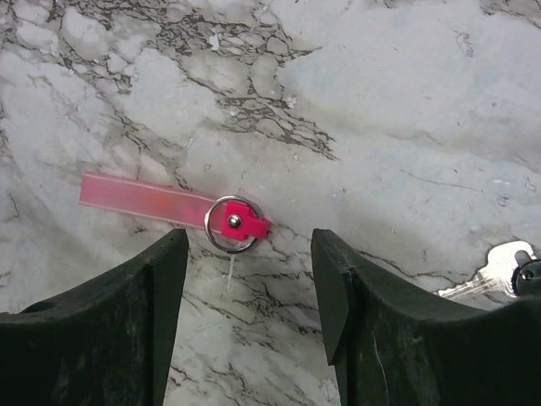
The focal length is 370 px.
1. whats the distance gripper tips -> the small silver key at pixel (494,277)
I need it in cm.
Approximately 11.6cm.
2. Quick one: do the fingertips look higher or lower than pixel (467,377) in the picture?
Higher.
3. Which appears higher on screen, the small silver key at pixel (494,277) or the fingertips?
The fingertips.
